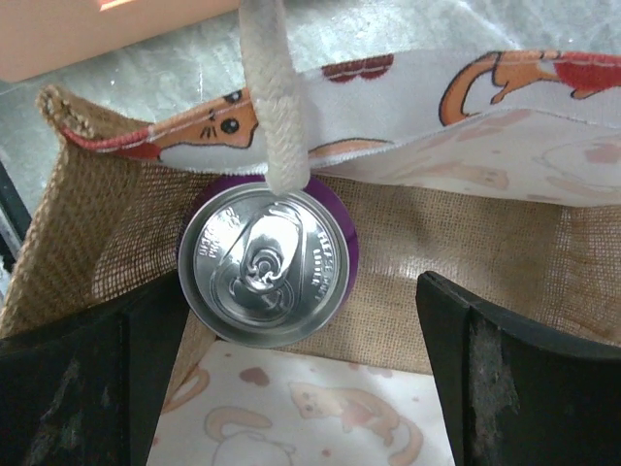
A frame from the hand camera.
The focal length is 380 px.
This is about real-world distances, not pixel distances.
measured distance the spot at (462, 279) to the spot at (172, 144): 0.20 m
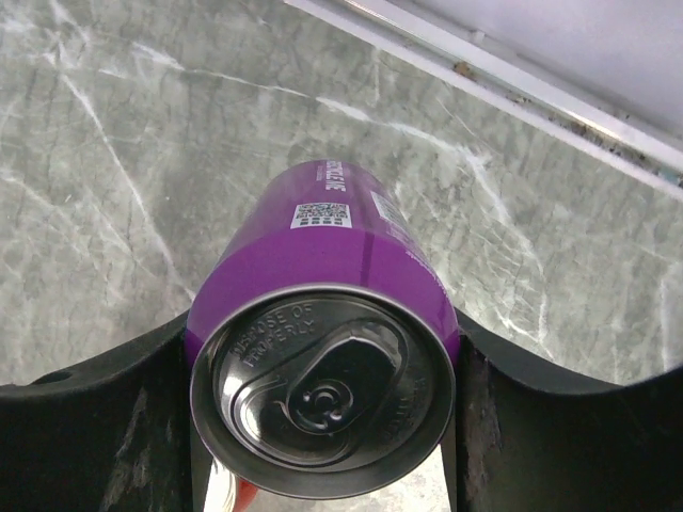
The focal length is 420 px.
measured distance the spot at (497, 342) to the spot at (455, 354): 0.01 m
